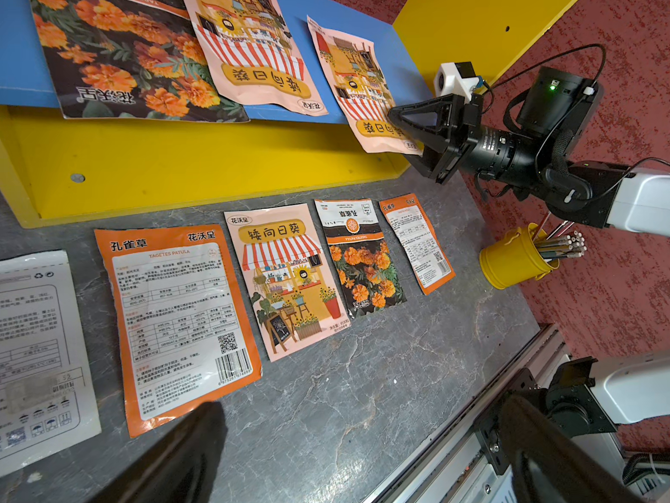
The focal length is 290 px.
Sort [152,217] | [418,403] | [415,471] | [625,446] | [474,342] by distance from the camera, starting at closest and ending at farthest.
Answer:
[152,217], [415,471], [418,403], [474,342], [625,446]

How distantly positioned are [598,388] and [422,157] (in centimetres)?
34.3

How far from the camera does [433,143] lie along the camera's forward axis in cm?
32.4

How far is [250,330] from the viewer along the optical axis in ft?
1.047

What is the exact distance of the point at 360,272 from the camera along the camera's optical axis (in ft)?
1.396

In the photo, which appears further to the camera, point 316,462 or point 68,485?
point 316,462

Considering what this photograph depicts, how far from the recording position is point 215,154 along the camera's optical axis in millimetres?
377

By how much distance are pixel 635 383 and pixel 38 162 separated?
635mm

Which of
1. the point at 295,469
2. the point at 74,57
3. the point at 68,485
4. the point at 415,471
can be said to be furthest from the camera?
the point at 415,471

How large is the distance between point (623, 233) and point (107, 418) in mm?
826

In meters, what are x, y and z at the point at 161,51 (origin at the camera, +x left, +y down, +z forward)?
(0.127, -0.139, 0.227)

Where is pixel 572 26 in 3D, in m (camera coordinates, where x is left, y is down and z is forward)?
(-0.488, -0.432, 0.546)

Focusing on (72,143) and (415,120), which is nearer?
(72,143)

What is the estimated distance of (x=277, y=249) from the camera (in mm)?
376

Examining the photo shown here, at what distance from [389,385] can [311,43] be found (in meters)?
0.407

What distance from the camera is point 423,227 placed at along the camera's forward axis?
1.785 feet

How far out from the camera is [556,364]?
1.924 feet

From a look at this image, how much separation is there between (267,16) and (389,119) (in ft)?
0.536

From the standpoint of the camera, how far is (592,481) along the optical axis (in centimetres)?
5.6

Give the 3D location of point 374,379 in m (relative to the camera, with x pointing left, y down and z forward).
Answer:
(-0.053, 0.154, 0.370)

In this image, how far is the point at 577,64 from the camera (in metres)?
0.550

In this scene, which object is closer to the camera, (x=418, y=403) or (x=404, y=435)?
(x=404, y=435)

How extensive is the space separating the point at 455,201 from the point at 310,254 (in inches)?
16.60
